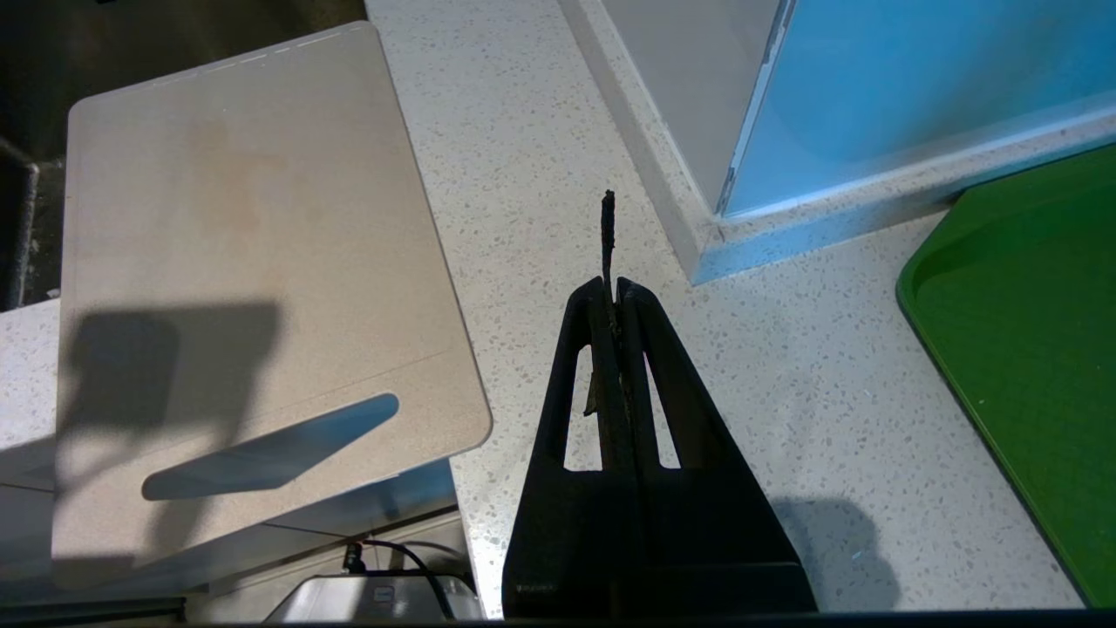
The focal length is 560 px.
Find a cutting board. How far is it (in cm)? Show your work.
Location: (244, 261)
Edges: (59, 348), (439, 240)
Size in pixels = √((439 - 59)² + (348 - 240)²) = 395 px
Real size ≈ 26.4 cm
Depth = focal length · real size / size in pixels = 560 · 26.4 / 395 = 37.4 cm
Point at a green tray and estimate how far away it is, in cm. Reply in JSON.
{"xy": [1029, 349], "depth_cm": 33.3}
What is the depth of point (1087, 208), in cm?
35.7
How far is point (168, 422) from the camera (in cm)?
34.9
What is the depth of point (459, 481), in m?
0.325
